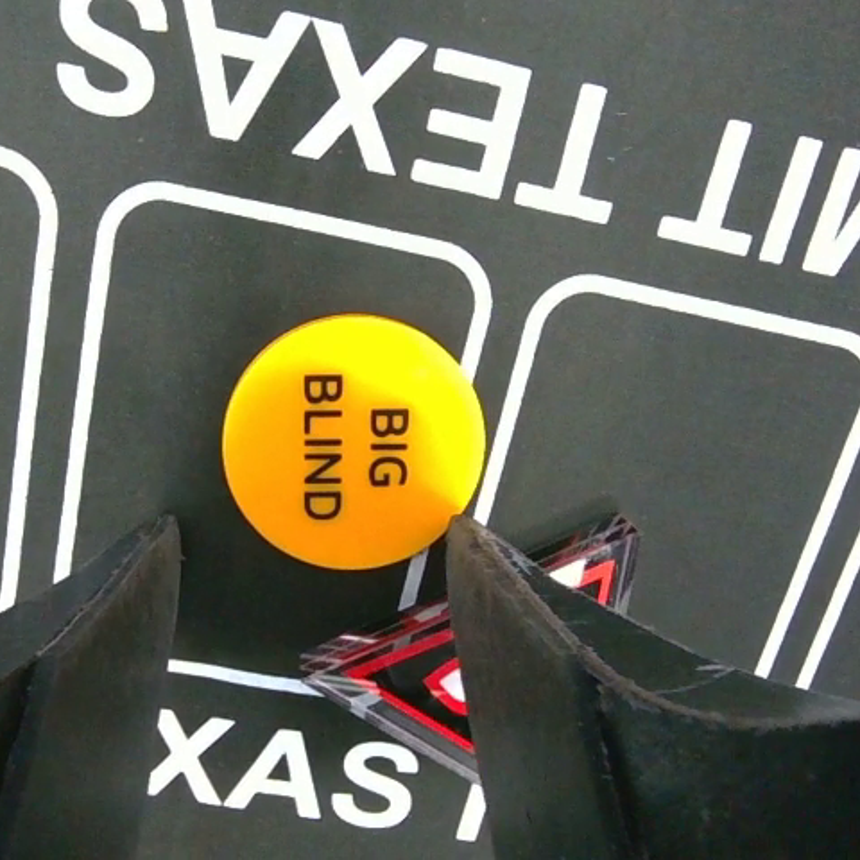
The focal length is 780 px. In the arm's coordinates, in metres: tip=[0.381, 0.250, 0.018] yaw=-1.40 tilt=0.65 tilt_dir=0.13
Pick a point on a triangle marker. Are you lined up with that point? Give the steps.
Triangle marker: at (407, 665)
Going straight down, the gripper lands at: (308, 567)
Error right in the picture ≈ 0.018 m
Error up in the picture ≈ -0.017 m
Picture right, in the arm's axes = (cos(yaw), sin(yaw)) = (cos(-1.40), sin(-1.40)) = (0.170, -0.985)
Picture up, in the arm's axes = (-sin(yaw), cos(yaw)) = (0.985, 0.170)
Move = error right × picture right + error up × picture up = 0.018 × (0.170, -0.985) + (-0.017) × (0.985, 0.170) = (-0.014, -0.021) m
New position = tip + move = (0.381, 0.250) + (-0.014, -0.021) = (0.367, 0.229) m
Length of the move = √((-0.014)² + (-0.021)²) = 0.025 m
Lined up (within 0.02 m)? 0.025 ≥ 0.02, so no
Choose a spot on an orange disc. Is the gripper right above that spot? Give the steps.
Orange disc: at (352, 443)
Going straight down, the gripper lands at: (308, 567)
Error right in the picture ≈ 0.008 m
Error up in the picture ≈ 0.027 m
Picture right, in the arm's axes = (cos(yaw), sin(yaw)) = (cos(-1.40), sin(-1.40)) = (0.170, -0.985)
Picture up, in the arm's axes = (-sin(yaw), cos(yaw)) = (0.985, 0.170)
Move = error right × picture right + error up × picture up = 0.008 × (0.170, -0.985) + 0.027 × (0.985, 0.170) = (0.028, -0.003) m
New position = tip + move = (0.381, 0.250) + (0.028, -0.003) = (0.409, 0.247) m
Length of the move = √(0.028² + (-0.003)²) = 0.028 m
Lined up (within 0.02 m)? 0.028 ≥ 0.02, so no
